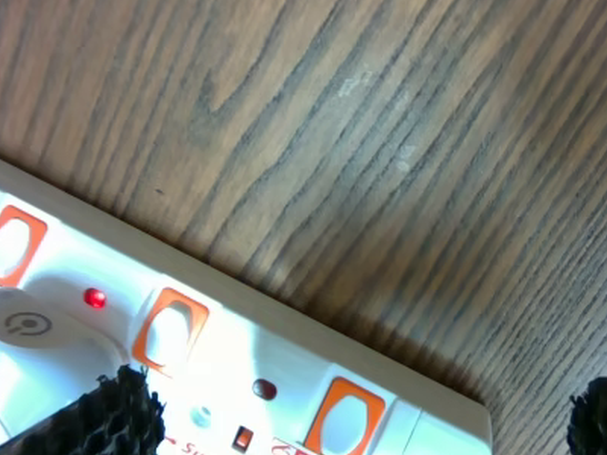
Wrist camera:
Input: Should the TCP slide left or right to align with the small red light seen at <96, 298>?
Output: left
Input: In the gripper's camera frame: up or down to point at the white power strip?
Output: down
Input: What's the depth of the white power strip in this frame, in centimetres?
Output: 12.8 centimetres
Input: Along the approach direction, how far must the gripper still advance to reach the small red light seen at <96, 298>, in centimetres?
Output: 4.2 centimetres
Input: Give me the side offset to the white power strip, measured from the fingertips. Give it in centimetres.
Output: left by 0.4 centimetres
